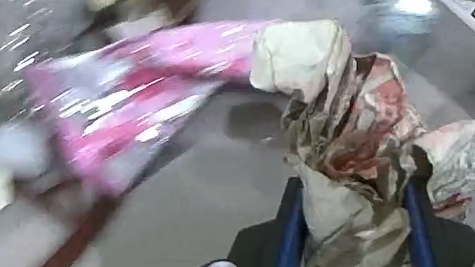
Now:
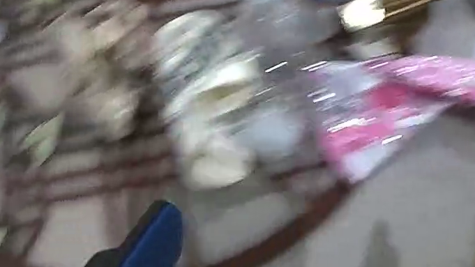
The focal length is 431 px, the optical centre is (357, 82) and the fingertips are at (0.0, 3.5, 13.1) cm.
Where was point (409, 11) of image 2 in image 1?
out of view
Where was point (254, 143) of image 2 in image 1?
[9, 162]
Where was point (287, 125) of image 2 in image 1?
[34, 138]
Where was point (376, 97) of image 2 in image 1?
[126, 88]
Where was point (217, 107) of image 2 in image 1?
out of view
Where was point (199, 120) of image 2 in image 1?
out of view
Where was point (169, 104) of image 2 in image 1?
out of view
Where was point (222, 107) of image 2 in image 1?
out of view
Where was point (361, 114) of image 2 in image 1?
[111, 111]
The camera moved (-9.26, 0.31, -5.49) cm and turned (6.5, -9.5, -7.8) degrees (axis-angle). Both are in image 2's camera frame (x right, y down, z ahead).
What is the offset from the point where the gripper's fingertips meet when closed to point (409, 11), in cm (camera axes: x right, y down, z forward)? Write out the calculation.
Same point in image 1: out of view, so can't triangulate
Estimated depth ≈ 27.7 cm
Right of the camera = (x − centre x) × depth / focal length = (409 − 357) × 27.7 / 431 = 3.3 cm
Down from the camera = (y − centre y) × depth / focal length = (11 − 82) × 27.7 / 431 = -4.6 cm
From the fingertips = (right, down, depth) − fingertips = (3.3, -4.6, 27.7) − (0.0, 3.5, 13.1) = (3.3, -8.1, 14.6) cm
Between the fingers? no
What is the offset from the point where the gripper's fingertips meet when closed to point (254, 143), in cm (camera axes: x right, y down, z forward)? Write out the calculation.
Same point in image 1: (9, 162)
Lens distortion: too large to triangulate
Estimated depth ≈ 22.9 cm
Right of the camera = (x − centre x) × depth / focal length = (254 − 357) × 22.9 / 431 = -5.5 cm
Down from the camera = (y − centre y) × depth / focal length = (143 − 82) × 22.9 / 431 = 3.2 cm
From the fingertips = (right, down, depth) − fingertips = (-5.5, 3.2, 22.9) − (0.0, 3.5, 13.1) = (-5.5, -0.3, 9.8) cm
Between the fingers? no
